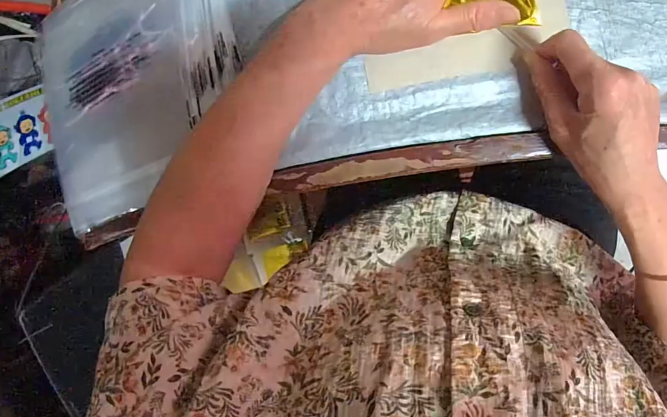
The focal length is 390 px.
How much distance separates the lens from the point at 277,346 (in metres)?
0.23

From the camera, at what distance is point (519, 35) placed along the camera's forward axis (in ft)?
0.83

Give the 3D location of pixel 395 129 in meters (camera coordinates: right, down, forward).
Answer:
(0.045, -0.060, 0.291)

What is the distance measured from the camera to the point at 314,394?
198mm

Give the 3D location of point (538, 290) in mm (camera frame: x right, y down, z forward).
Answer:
(155, 61, 265)

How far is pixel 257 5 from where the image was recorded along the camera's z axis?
296 millimetres

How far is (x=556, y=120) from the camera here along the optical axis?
0.760 ft

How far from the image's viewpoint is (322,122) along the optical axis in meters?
0.31

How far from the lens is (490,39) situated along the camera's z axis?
266 millimetres

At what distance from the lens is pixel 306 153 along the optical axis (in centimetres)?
31.2

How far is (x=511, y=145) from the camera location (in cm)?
27.1

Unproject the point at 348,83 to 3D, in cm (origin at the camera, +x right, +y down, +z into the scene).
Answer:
(0.8, -9.7, 29.7)
